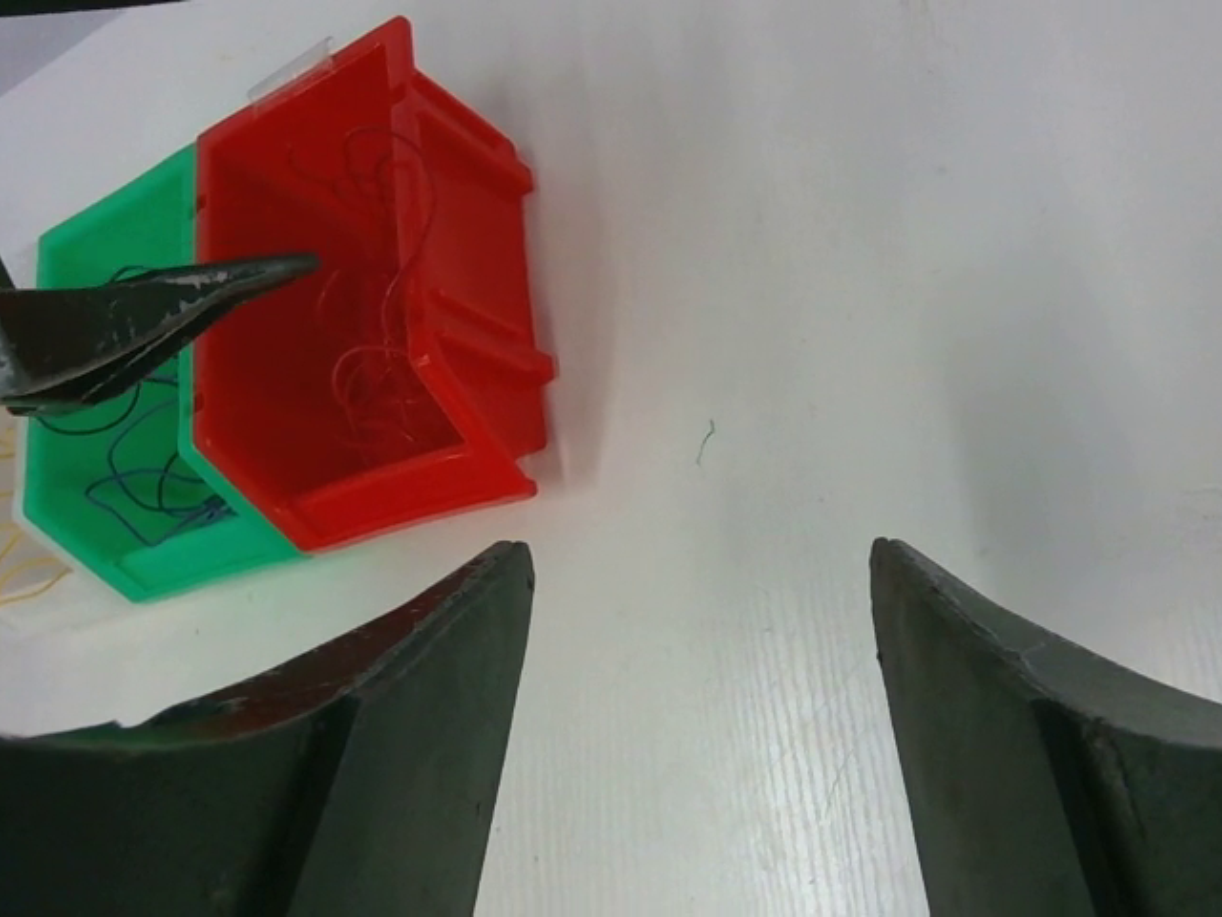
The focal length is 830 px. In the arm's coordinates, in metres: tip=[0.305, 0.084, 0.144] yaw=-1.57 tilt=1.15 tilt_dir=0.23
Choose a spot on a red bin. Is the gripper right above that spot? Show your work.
Red bin: pixel (373, 373)
Going straight down, the gripper lands at: (889, 589)
Offset right in the picture ≈ -0.219 m
Offset up in the picture ≈ 0.098 m
Picture right, in the arm's axes = (cos(yaw), sin(yaw)) = (cos(-1.57), sin(-1.57)) = (0.001, -1.000)
Picture up, in the arm's axes = (-sin(yaw), cos(yaw)) = (1.000, 0.001)
Move = offset right × picture right + offset up × picture up = -0.219 × (0.001, -1.000) + 0.098 × (1.000, 0.001) = (0.098, 0.219) m
Target = tip + move = (0.305, 0.084) + (0.098, 0.219) = (0.403, 0.303) m
Length of the move = √(0.098² + 0.219²) = 0.240 m
Lined up (within 0.02 m)? 0.240 ≥ 0.02, so no
